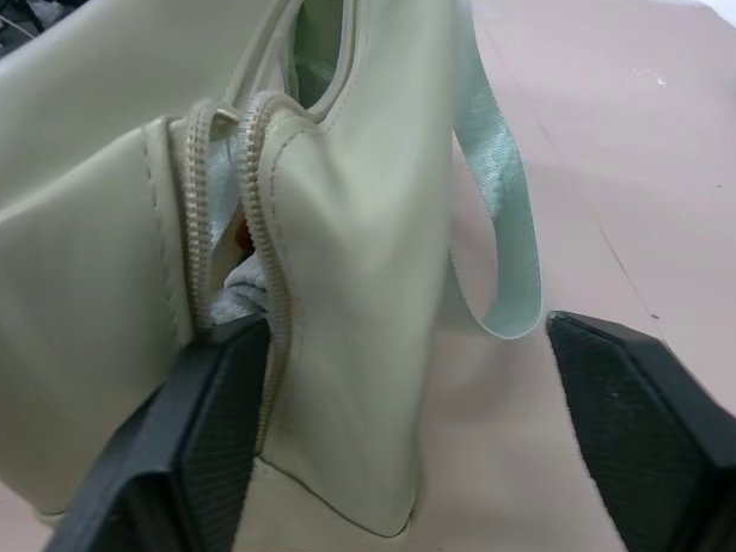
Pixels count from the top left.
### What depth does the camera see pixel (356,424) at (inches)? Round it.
4

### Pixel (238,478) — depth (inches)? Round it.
3

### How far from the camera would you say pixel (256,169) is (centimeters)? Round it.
8

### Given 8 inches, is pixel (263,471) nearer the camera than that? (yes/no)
yes

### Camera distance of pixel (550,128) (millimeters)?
373

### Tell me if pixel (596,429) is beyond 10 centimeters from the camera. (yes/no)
no

